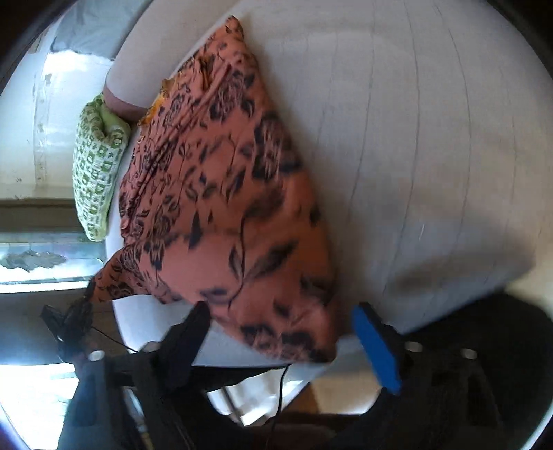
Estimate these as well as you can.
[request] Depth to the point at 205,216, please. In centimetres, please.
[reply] Around 21.7 centimetres.
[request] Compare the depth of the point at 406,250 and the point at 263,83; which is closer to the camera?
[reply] The point at 406,250.
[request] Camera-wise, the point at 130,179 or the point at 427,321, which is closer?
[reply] The point at 427,321.
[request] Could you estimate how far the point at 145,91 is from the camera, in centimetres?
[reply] Around 45.4 centimetres.
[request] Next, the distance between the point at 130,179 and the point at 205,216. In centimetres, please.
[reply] Around 40.2 centimetres.
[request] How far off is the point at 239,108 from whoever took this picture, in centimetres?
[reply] Around 18.9 centimetres.
